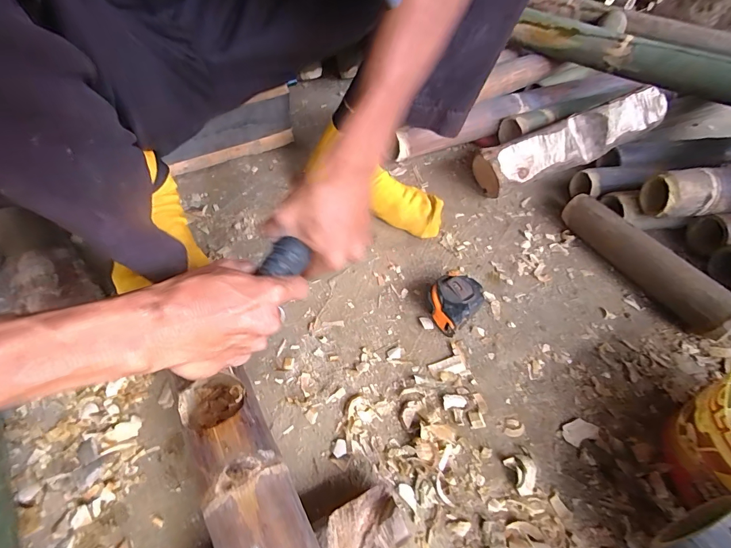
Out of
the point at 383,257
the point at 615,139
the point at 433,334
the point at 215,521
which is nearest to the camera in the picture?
the point at 215,521

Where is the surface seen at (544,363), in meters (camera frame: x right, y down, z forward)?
(0.198, 0.099, 0.416)

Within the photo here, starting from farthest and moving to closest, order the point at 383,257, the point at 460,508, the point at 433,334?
the point at 383,257
the point at 433,334
the point at 460,508

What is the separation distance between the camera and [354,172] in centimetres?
30.2

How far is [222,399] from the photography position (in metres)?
0.36

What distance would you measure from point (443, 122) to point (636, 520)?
45.4cm

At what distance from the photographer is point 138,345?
232 millimetres

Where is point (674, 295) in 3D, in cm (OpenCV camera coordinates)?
(36.2, 2.5, 43.7)

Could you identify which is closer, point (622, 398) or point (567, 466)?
point (567, 466)

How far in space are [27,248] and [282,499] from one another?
37.4cm

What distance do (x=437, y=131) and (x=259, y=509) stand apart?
1.464 feet

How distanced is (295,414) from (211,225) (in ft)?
1.00

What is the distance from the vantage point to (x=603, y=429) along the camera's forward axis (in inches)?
14.43

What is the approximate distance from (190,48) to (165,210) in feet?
0.48

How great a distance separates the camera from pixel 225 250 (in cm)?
52.1

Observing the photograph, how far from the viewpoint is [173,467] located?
343 mm

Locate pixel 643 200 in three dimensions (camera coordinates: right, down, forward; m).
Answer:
(0.377, -0.099, 0.510)

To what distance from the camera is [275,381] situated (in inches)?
15.66

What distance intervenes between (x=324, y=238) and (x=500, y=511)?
0.28 m

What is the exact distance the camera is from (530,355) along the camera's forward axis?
16.55 inches

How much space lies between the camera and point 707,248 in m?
0.50

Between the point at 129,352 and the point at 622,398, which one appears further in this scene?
the point at 622,398

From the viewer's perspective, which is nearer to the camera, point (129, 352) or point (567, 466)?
point (129, 352)
